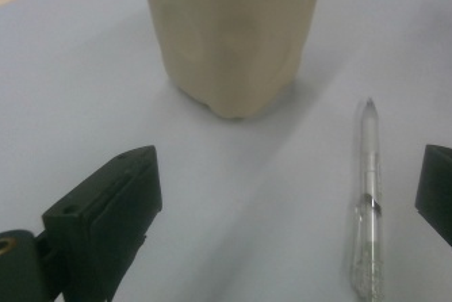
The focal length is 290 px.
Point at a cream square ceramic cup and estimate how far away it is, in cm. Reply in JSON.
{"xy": [233, 20], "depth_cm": 13.5}
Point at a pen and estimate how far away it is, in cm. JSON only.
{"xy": [366, 263], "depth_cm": 16.2}
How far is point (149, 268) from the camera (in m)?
0.15
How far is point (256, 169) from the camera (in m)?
0.19
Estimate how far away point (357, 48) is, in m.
0.27
